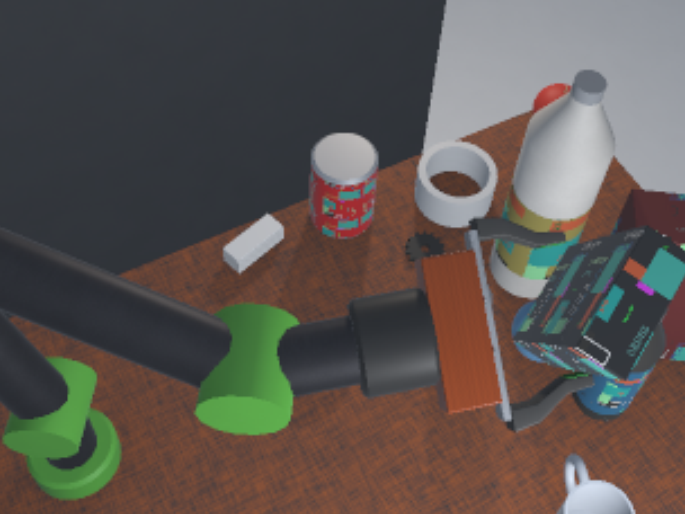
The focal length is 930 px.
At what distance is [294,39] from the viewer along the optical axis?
1340 millimetres

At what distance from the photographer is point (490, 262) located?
1.07 meters

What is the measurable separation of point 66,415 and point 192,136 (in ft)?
2.19

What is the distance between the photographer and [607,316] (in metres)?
0.55

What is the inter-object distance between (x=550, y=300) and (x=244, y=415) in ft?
0.77

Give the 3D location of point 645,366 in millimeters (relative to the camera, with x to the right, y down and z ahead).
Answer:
(287, 104, 861)

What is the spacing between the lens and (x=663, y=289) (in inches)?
21.86

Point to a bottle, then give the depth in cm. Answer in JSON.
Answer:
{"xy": [555, 183], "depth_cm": 87.0}

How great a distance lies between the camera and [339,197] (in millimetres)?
1011

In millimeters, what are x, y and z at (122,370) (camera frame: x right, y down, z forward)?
(-220, 113, 989)

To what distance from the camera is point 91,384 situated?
84.5 centimetres

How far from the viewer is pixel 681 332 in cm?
95.4

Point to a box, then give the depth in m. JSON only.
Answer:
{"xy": [605, 303], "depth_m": 0.553}

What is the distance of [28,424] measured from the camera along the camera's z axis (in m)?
0.80
